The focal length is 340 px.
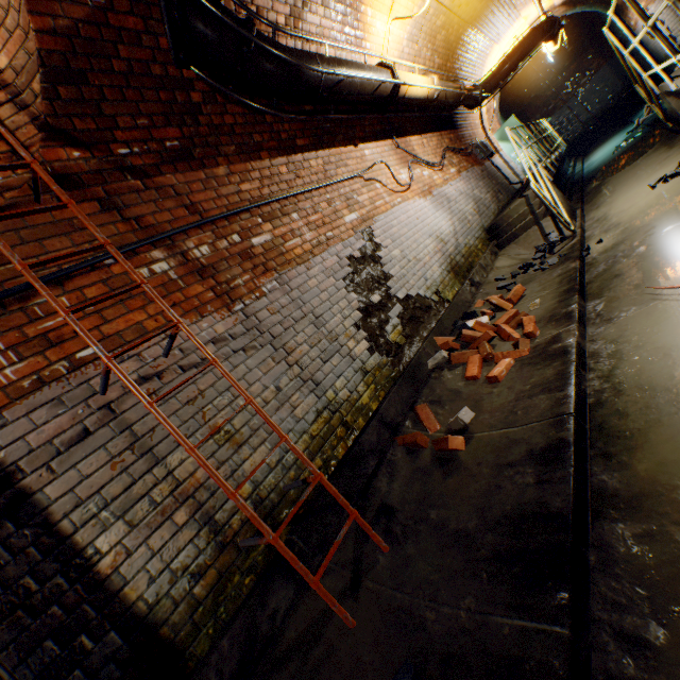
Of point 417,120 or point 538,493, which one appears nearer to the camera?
point 538,493

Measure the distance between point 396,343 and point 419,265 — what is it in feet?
5.69

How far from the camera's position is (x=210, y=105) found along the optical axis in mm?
3285

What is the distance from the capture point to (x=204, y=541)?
1999mm

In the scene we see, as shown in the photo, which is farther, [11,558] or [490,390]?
[490,390]

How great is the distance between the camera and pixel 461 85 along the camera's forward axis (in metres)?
7.80

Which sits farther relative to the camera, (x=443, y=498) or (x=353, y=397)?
(x=353, y=397)

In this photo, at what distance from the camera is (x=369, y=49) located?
5391mm

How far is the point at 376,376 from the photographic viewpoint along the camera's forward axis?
3.45 m

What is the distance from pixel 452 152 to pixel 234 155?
7.15 meters

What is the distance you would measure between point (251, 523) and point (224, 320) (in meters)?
1.50

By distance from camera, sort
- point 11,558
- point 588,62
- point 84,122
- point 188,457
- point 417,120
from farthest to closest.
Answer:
1. point 588,62
2. point 417,120
3. point 84,122
4. point 188,457
5. point 11,558

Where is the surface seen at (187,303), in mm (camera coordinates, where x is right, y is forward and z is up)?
(-1180, 2631, 284)

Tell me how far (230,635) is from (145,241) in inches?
101

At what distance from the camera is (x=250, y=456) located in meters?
2.37

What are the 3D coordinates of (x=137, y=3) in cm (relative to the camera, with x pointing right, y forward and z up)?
(-156, 262, 259)

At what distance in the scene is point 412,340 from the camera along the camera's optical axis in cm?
407

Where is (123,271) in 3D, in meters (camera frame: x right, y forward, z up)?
(-1.55, 2.44, 0.49)

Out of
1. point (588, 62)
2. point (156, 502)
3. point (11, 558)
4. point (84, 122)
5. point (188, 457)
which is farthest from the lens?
point (588, 62)

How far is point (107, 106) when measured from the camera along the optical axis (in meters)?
2.57

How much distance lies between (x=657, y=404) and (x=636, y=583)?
3.42 ft

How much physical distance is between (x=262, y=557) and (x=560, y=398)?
2229 mm

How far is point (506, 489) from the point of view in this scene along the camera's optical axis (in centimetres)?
201
